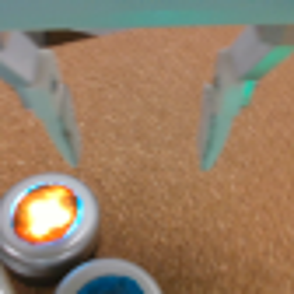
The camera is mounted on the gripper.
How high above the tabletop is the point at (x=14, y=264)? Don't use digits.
One inch.
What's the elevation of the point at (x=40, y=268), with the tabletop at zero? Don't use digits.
One inch.
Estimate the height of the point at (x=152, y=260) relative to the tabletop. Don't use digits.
Zero inches.
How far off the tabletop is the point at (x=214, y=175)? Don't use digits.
Zero inches.
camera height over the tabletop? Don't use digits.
Ten inches.
